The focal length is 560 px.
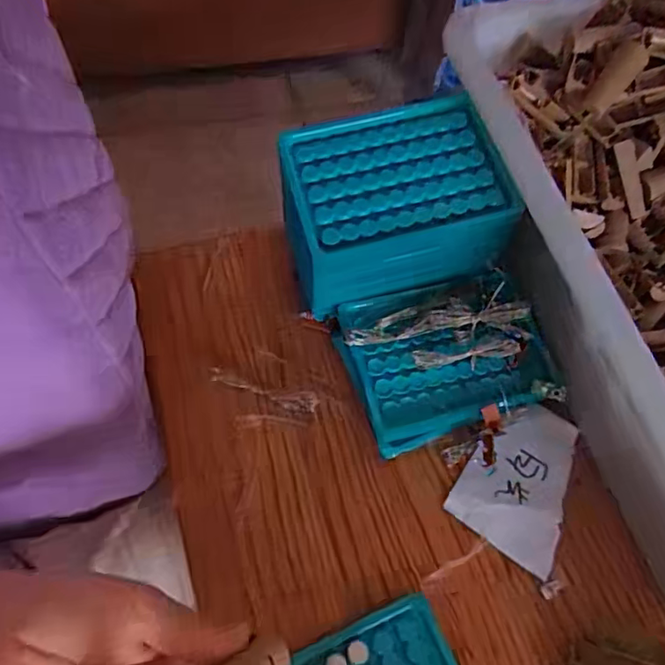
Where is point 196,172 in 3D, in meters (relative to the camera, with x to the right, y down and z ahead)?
(-0.261, -0.307, 1.078)

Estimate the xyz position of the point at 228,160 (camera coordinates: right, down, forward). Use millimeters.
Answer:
(-207, -342, 1113)

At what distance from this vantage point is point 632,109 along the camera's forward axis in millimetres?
350

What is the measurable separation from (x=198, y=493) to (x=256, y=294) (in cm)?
14.0

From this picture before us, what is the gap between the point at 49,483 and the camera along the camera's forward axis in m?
0.33

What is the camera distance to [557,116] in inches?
14.10

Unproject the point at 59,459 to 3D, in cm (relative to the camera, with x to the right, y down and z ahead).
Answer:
(-15.5, 7.2, 31.8)

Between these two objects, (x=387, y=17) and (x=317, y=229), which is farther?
(x=387, y=17)

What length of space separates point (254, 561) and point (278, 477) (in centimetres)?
5.1

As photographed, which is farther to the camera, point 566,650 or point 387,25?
point 387,25

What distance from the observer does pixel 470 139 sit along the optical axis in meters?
0.35

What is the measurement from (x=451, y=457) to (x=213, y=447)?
0.499 feet

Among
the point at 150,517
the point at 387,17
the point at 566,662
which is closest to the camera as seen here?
the point at 566,662

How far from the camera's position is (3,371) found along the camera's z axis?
0.797ft

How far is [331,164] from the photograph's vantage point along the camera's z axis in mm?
347

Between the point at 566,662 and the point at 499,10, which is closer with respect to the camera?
the point at 566,662

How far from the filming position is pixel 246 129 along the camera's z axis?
1126 mm

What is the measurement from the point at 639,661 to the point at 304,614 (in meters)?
0.19

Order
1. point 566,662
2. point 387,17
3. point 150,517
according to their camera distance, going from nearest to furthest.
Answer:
point 566,662 < point 150,517 < point 387,17

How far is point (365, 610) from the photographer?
0.32 meters

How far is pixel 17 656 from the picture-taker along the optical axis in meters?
0.22

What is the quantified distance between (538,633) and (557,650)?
0.01 meters
